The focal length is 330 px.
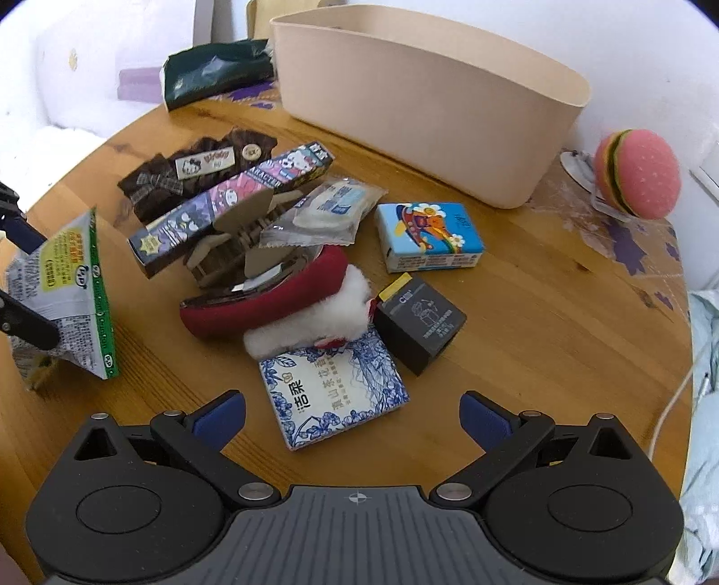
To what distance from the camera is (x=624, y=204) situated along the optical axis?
0.23 metres

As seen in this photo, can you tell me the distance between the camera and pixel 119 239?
0.23 meters

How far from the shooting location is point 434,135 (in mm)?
226

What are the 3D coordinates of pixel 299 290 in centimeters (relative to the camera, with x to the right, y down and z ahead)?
(-2.5, -1.3, 15.3)

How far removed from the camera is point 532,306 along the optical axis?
0.706 feet

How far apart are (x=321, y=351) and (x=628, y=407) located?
0.22 meters

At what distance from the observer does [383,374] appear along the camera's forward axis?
16.3 centimetres

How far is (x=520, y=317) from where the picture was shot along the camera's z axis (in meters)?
0.21

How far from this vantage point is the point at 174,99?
1.093 ft

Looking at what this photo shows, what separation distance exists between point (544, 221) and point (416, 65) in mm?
174

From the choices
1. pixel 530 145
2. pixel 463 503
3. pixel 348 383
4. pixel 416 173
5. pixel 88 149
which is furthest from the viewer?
pixel 88 149

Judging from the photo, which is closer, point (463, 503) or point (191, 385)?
point (463, 503)

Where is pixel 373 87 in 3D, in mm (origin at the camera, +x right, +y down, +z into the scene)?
(15, -180, 219)

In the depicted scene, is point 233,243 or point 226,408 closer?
point 226,408

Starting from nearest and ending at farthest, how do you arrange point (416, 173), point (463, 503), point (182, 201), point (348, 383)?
point (463, 503) < point (348, 383) < point (182, 201) < point (416, 173)

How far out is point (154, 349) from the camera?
0.19 m

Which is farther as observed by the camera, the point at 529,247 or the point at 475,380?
the point at 529,247

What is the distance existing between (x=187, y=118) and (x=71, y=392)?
0.34 meters

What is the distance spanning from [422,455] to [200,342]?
0.469 feet

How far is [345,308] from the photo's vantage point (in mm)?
153

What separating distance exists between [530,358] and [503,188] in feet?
0.43

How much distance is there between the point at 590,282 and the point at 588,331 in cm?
5.2

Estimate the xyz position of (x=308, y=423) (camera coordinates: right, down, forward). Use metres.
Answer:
(-0.021, 0.048, 0.150)
